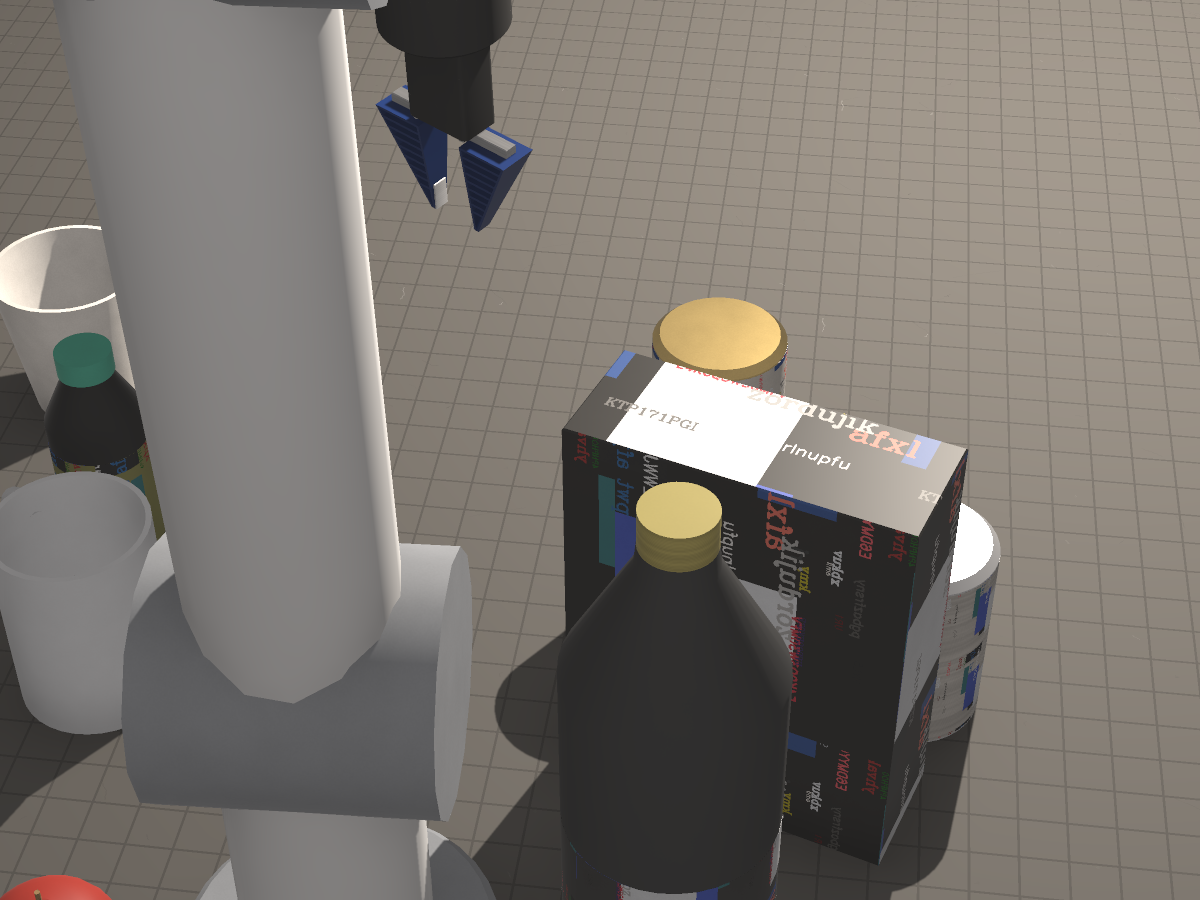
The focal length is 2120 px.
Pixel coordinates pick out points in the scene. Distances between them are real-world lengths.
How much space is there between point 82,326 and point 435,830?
0.383m

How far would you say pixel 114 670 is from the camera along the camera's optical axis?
1.058 metres

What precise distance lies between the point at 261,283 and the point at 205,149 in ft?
0.174

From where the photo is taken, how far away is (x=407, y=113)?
1.191m

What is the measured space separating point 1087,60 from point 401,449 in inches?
26.21

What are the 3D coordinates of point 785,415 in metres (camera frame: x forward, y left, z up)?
(0.940, -0.082, 0.015)

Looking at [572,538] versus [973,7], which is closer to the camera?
[572,538]

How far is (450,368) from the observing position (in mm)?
1313

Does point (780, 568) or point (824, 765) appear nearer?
point (780, 568)

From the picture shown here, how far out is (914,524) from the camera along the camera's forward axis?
2.900 feet

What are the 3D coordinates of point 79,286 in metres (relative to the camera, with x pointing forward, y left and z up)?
(1.290, 0.316, 0.099)

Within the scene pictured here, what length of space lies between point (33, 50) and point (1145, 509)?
914 millimetres

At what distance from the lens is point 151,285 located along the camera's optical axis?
0.659 meters

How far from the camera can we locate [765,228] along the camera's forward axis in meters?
1.430

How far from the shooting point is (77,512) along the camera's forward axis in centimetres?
108.8

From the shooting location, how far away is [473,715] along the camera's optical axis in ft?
3.574

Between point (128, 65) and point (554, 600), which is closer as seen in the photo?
point (128, 65)
